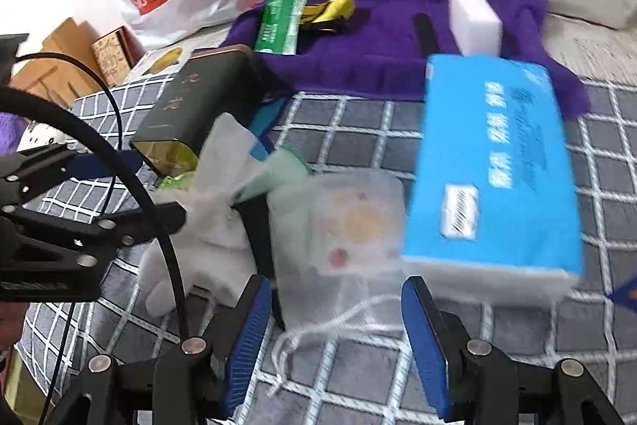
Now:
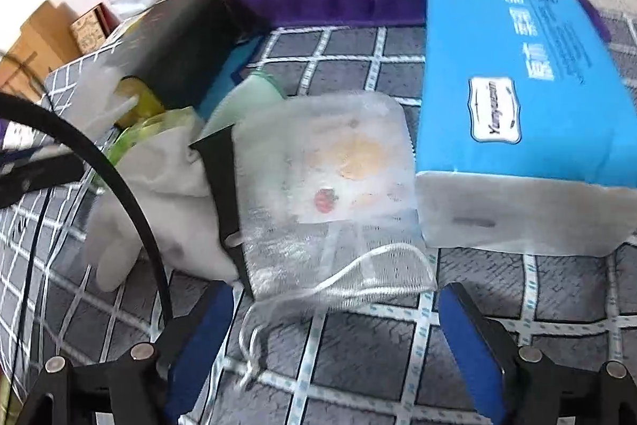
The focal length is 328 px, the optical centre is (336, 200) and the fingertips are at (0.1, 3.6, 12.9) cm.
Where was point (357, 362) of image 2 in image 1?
[358, 377]
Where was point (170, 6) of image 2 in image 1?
[203, 67]
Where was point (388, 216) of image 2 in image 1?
[385, 273]
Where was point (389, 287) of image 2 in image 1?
[383, 325]
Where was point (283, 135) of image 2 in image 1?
[308, 205]
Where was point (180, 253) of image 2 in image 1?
[225, 292]
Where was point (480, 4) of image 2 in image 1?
[467, 106]
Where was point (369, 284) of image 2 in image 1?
[369, 322]
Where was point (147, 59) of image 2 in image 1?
[189, 126]
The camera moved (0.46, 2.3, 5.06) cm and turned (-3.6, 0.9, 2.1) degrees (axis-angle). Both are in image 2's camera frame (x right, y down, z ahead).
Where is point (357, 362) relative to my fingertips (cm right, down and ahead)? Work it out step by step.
Same point in image 1: (358, 377)
Lens distortion: too large to triangulate
Depth by eye ≈ 11.9 cm
Right of the camera ≈ 0.9 cm
Down from the camera ≈ 6.4 cm
Offset = (right, down, depth) − fingertips = (0.9, 6.4, 11.9) − (0.1, 3.6, 12.9) = (0.8, 2.8, -1.0) cm
Between the fingers? no
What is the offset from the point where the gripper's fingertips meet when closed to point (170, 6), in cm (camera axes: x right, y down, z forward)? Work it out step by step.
Same point in image 1: (203, 67)
Lens distortion: too large to triangulate
Depth by eye ≈ 20.4 cm
Right of the camera ≈ -13.3 cm
Down from the camera ≈ -15.5 cm
Offset = (right, down, depth) − fingertips = (-13.3, -15.5, 20.4) − (0.1, 3.6, 12.9) = (-13.4, -19.1, 7.5) cm
Between the fingers? no
